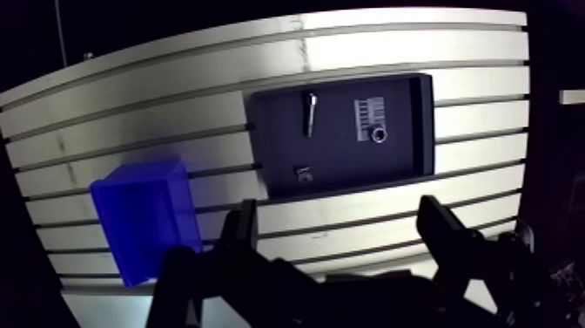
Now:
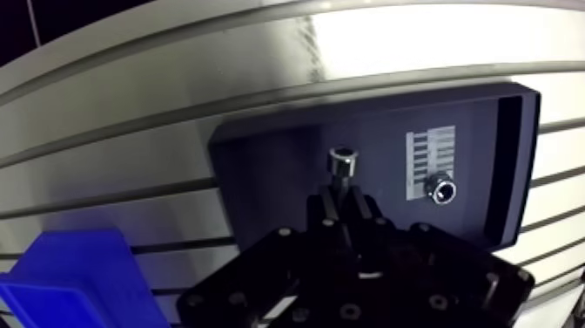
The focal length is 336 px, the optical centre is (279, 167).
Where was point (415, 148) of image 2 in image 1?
[360, 109]
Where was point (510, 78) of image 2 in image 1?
[419, 71]
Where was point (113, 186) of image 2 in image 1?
[183, 129]
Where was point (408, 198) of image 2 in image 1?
[359, 140]
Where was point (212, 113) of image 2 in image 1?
[249, 87]
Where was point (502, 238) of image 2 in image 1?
[424, 169]
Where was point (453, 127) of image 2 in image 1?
[382, 98]
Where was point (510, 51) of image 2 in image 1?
[417, 55]
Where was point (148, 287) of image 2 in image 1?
[193, 205]
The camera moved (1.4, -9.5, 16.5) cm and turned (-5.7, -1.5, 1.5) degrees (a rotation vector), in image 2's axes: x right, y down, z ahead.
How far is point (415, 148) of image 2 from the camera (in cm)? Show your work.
In image 1: (360, 109)
Lens distortion: too large to triangulate
Depth by eye ≈ 20.4 cm
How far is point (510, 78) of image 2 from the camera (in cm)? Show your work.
In image 1: (419, 71)
Lens distortion: too large to triangulate
Depth by eye ≈ 18.7 cm
